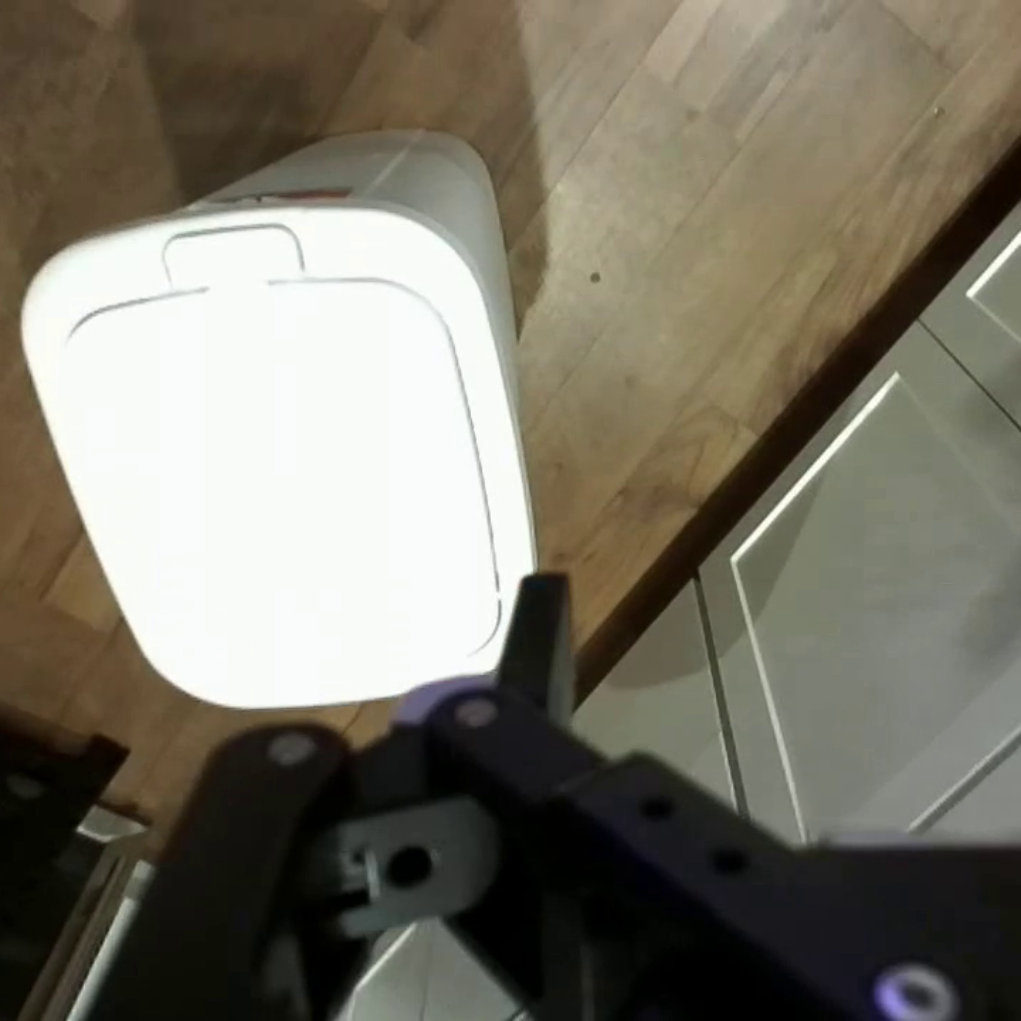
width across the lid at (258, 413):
0.287 m
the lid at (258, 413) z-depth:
0.725 m
